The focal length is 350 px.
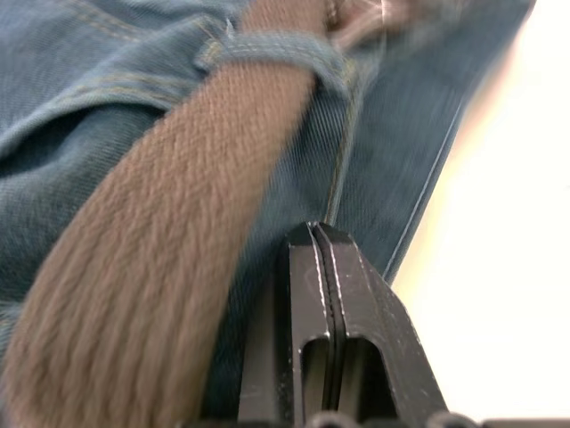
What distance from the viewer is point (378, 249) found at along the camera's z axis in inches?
3.97

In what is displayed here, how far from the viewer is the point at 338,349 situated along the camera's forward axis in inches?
2.31

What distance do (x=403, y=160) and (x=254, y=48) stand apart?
57 millimetres

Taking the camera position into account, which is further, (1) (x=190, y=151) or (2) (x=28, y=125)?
(2) (x=28, y=125)

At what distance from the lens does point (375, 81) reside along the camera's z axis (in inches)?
4.54

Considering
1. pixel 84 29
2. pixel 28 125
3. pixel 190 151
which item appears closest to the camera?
pixel 190 151

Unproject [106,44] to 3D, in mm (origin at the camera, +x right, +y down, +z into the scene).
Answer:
(-55, -52, 109)

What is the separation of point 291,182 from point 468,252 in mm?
63

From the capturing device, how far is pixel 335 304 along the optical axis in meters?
0.063

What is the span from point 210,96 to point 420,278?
78mm

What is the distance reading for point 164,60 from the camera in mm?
98

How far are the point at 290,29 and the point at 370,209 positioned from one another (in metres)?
0.054

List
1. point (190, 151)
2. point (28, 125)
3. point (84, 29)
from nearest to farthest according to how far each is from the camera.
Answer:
1. point (190, 151)
2. point (28, 125)
3. point (84, 29)

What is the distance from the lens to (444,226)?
0.113m

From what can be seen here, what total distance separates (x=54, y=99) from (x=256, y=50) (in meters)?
0.056

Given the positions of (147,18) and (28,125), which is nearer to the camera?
(28,125)

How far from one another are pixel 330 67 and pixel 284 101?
2.3 centimetres

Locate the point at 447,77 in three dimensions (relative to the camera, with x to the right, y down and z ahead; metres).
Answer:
(0.062, -0.049, 0.130)

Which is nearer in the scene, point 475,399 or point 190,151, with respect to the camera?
point 190,151

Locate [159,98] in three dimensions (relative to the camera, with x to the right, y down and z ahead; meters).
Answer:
(-0.031, -0.028, 0.088)

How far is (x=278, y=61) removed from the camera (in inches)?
3.28

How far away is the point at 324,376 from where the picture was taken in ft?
0.194

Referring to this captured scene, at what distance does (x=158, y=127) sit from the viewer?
71 millimetres
